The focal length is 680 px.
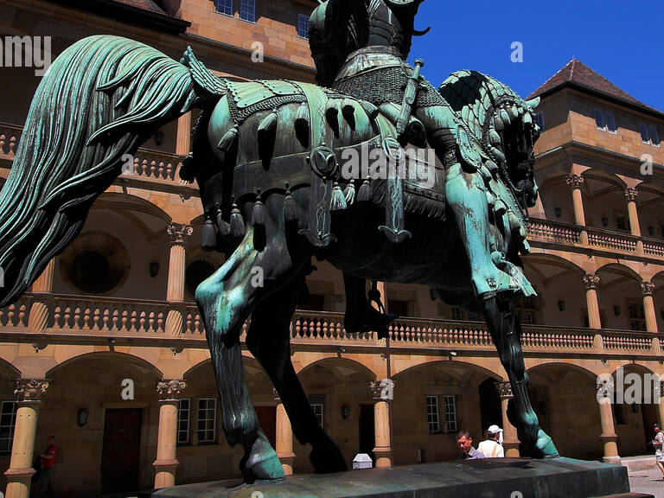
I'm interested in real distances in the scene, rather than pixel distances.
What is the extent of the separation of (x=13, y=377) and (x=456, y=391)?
16133 mm

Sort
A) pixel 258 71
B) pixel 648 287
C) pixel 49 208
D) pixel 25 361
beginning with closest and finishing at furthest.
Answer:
pixel 49 208 < pixel 25 361 < pixel 258 71 < pixel 648 287

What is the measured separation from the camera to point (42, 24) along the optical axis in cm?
2023

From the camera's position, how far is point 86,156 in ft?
9.91

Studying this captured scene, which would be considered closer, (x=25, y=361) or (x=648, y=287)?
(x=25, y=361)

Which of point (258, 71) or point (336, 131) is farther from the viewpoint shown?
point (258, 71)

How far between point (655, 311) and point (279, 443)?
21.2 metres

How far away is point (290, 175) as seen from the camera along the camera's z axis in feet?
11.0

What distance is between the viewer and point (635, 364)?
2803 cm

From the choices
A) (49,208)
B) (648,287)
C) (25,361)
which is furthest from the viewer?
(648,287)

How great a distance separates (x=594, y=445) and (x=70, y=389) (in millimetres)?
21592

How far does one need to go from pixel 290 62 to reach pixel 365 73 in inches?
799

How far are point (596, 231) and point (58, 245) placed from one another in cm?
2858

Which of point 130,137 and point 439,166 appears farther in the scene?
point 439,166

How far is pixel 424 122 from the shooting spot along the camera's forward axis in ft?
12.7

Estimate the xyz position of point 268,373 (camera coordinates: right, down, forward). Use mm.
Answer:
(-330, 655, 3727)

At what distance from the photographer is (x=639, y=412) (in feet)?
102

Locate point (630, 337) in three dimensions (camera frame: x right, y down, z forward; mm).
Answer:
(12678, 3753, 28261)

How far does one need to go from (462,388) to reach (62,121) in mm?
25795

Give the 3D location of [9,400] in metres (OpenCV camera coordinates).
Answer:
(-8.81, 4.12, 19.88)

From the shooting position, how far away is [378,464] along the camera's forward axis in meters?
23.0

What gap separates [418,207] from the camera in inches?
143

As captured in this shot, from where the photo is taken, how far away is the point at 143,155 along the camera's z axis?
20089mm
